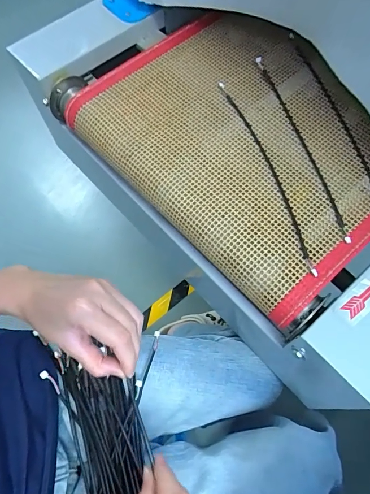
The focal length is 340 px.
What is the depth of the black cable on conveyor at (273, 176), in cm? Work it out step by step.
Edges: (222, 82), (312, 266)
Real span ≈ 24.1 cm
Span in the image = √((312 − 222)² + (266 − 82)²) = 205 px
Distance from the camera = focal length × real span / span in the image = 340 × 24.1 / 205 = 40.0 cm
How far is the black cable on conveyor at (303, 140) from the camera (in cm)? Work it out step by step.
Edges: (258, 56), (350, 242)
Real span ≈ 25.2 cm
Span in the image = √((350 − 258)² + (242 − 56)²) = 208 px
Distance from the camera = focal length × real span / span in the image = 340 × 25.2 / 208 = 41.2 cm
